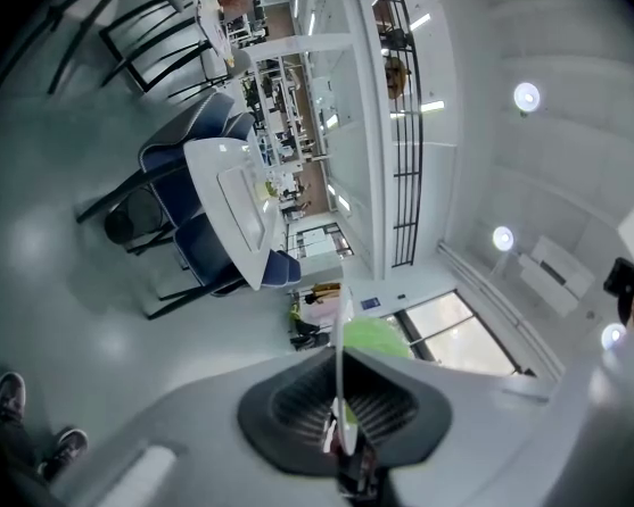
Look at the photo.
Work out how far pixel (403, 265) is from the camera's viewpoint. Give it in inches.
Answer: 202.9 inches
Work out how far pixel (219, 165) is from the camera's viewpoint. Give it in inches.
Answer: 26.0 inches
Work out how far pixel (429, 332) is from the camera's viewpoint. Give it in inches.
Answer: 140.1 inches
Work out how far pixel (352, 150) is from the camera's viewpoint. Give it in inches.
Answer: 158.8 inches
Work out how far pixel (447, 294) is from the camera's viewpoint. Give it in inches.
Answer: 164.9 inches
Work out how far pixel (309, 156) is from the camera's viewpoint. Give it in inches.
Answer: 119.8 inches
